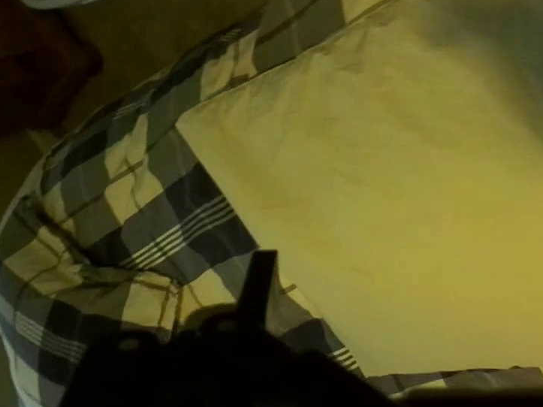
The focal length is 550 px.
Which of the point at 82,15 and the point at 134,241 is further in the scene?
the point at 82,15

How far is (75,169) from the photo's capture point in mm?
1085

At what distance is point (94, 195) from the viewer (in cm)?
104.4

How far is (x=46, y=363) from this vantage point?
3.327ft

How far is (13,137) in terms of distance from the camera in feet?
6.240

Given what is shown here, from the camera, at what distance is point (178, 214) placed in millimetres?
927

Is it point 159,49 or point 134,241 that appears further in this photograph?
point 159,49

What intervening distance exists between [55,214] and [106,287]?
8.10 inches

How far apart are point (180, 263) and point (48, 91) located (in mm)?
1107

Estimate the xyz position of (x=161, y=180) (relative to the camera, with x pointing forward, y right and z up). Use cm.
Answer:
(92.8, -17.8, 3.8)

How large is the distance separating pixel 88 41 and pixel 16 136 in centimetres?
42.2

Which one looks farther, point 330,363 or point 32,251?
point 32,251

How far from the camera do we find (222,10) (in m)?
1.436

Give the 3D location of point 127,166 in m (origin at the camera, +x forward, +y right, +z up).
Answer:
(0.990, -0.249, 0.065)

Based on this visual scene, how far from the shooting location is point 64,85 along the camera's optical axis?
1791 millimetres

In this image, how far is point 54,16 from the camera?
5.786ft

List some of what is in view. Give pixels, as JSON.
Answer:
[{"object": "white pillow", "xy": [441, 224]}]

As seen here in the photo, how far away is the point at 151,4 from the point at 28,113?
64.7 cm
